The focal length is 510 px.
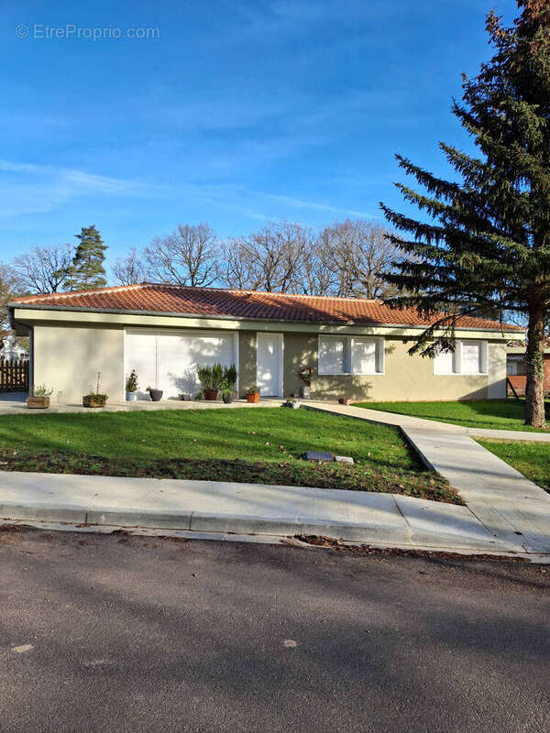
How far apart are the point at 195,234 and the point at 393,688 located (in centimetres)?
4298

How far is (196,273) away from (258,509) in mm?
38868

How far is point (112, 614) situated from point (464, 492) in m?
4.78

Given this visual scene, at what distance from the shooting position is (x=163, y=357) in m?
16.7

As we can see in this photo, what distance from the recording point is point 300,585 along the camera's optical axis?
3861mm

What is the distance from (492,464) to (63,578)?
270 inches

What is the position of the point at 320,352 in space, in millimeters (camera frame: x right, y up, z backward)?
(1638, 513, -18438)

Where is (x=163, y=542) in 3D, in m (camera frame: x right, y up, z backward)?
(-1.03, -1.63, -4.73)

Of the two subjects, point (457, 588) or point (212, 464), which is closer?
point (457, 588)

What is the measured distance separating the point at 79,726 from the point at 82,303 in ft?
47.7

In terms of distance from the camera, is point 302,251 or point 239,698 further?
point 302,251

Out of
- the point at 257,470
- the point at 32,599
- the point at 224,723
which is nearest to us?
the point at 224,723

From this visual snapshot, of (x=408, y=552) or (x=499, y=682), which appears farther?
(x=408, y=552)

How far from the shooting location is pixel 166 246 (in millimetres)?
43500

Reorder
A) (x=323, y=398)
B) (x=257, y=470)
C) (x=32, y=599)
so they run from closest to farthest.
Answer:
(x=32, y=599) → (x=257, y=470) → (x=323, y=398)

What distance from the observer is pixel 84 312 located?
1523 cm

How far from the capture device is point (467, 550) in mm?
4805

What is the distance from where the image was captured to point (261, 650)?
292 centimetres

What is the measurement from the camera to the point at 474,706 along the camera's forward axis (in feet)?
8.08

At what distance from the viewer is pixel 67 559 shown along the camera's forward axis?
13.9 ft

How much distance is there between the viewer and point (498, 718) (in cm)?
237

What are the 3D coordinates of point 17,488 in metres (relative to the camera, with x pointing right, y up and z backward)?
(-3.06, -1.45, -6.07)

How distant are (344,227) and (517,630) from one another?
39.2 m
